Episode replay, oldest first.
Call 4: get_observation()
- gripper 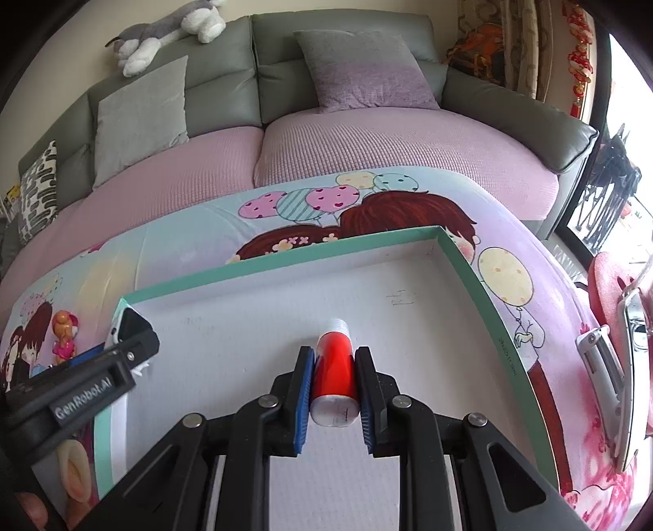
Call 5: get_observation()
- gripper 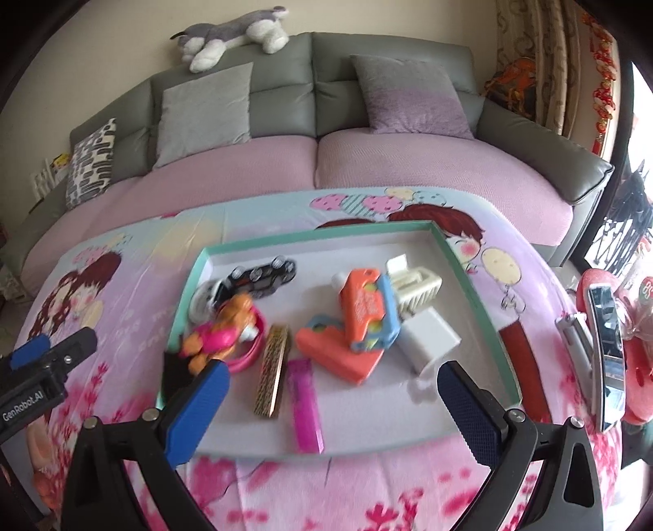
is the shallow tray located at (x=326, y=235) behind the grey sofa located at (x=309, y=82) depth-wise no
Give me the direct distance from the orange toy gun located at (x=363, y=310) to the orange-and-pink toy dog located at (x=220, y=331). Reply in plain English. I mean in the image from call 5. It's about 108 millimeters.
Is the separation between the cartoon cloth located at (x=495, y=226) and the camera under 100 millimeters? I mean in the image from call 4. no
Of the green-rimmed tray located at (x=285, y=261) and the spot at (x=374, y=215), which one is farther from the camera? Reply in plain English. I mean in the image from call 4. I'd go with the spot at (x=374, y=215).
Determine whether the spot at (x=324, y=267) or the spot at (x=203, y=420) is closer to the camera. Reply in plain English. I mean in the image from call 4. The spot at (x=203, y=420), by the look of it.
